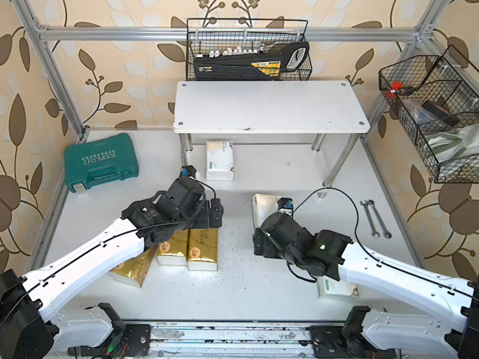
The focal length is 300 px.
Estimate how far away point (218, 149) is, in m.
1.009
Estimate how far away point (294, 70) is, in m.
0.944
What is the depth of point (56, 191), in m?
1.105
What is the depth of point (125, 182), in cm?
106.9
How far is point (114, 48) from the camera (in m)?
0.990
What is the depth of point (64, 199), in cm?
104.8
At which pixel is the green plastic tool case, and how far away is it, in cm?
(111, 159), 106.9 cm
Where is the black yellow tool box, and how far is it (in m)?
(263, 62), 0.824 m
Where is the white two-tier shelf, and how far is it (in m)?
(272, 105), 0.805 m
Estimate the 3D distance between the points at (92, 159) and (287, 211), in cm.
70.3
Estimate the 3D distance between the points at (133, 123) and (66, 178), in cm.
35.9
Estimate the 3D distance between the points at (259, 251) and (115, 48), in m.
0.775
